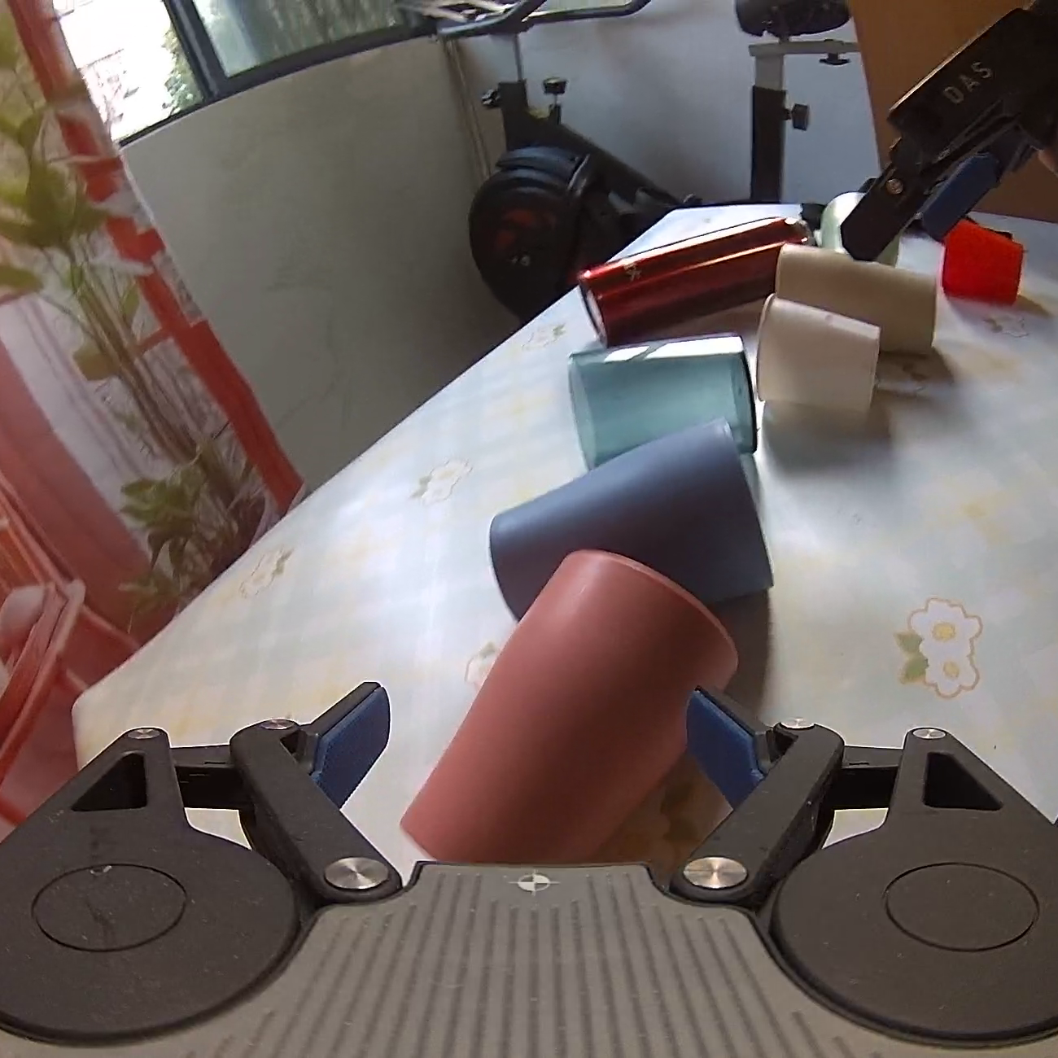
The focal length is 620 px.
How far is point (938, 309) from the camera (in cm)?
34.0
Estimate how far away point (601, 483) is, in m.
0.20
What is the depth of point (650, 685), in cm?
15.2
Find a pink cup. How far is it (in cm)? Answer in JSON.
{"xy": [580, 701], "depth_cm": 15.1}
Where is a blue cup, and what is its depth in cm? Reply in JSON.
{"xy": [645, 522], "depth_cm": 19.1}
